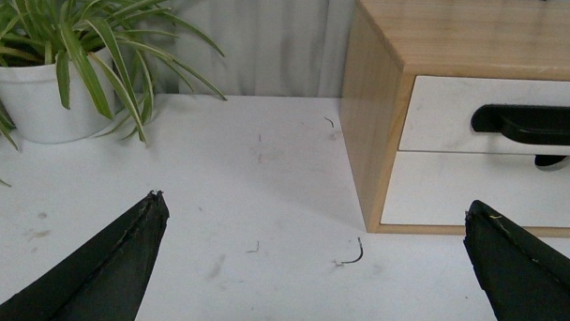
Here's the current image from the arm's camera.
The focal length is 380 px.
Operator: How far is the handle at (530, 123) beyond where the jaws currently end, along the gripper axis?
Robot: roughly 20.2 centimeters
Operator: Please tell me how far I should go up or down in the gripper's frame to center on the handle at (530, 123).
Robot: down: 9.7 centimeters
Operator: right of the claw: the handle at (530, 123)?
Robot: yes
